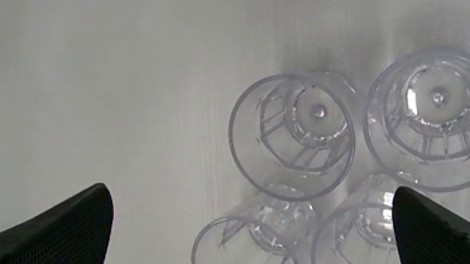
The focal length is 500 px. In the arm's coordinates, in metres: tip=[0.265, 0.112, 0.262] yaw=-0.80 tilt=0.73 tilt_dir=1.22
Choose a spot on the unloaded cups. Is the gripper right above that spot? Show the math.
Unloaded cups: pixel (440, 120)
Spot straight below the gripper: (374, 88)
Gap right in the picture ≈ 0.048 m
Gap up in the picture ≈ -0.021 m
Picture right, in the arm's axes = (cos(yaw), sin(yaw)) = (cos(-0.80), sin(-0.80)) = (0.697, -0.717)
Picture up, in the arm's axes = (-sin(yaw), cos(yaw)) = (0.717, 0.697)
Move = gap right × picture right + gap up × picture up = 0.048 × (0.697, -0.717) + (-0.021) × (0.717, 0.697) = (0.018, -0.049) m
New position = tip + move = (0.265, 0.112) + (0.018, -0.049) = (0.283, 0.063) m
Length of the move = √(0.018² + (-0.049)²) = 0.052 m
Lined up (within 0.02 m)? 0.052 ≥ 0.02, so no
